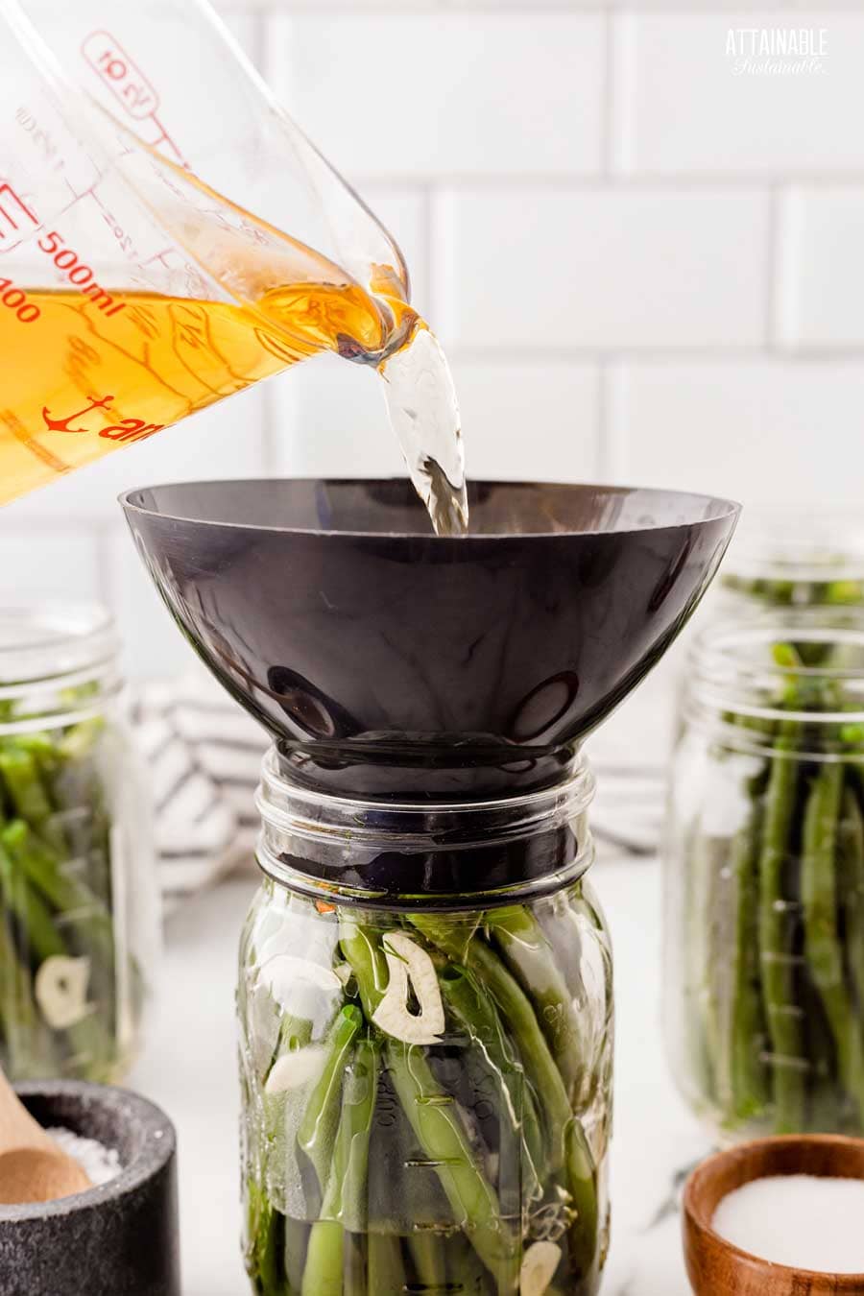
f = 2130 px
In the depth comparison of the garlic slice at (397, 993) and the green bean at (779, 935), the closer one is the garlic slice.
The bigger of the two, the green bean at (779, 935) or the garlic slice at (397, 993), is the green bean.
